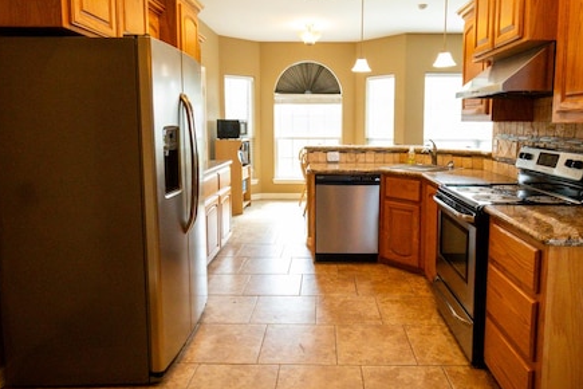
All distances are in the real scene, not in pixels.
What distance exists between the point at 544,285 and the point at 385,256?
7.63ft

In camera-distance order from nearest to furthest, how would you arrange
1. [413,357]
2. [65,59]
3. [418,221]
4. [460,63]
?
1. [65,59]
2. [413,357]
3. [418,221]
4. [460,63]

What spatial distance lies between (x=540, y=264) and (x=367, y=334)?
1312 millimetres

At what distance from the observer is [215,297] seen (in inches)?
132

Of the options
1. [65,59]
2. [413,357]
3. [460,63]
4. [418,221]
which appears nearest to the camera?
[65,59]

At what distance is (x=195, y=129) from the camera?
2.53 metres

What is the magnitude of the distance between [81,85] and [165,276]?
3.40ft

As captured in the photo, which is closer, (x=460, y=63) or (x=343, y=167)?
(x=343, y=167)

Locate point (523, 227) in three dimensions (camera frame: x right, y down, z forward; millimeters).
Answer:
(975, 136, 1731)

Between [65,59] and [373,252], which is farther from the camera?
[373,252]

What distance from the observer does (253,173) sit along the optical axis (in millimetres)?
7332

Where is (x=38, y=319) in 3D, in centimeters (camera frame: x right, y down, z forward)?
(-126, 62, 222)

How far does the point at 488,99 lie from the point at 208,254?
273 cm

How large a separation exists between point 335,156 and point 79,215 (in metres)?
2.64

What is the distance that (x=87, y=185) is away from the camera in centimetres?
212

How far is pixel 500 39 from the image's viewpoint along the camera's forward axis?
2.45 metres

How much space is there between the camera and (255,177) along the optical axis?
737cm

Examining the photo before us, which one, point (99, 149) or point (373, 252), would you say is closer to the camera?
point (99, 149)

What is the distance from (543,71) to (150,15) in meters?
2.94

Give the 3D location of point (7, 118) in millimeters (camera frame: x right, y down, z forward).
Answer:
(-1347, -365, 2073)

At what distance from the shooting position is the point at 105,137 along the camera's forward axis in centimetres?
208

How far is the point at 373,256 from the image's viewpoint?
403cm

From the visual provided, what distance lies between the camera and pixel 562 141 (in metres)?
2.48
